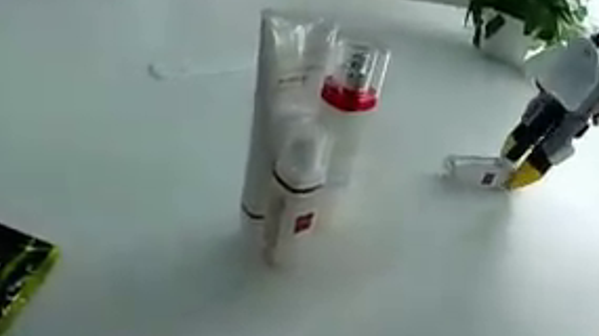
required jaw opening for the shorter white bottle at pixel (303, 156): 3.5 cm
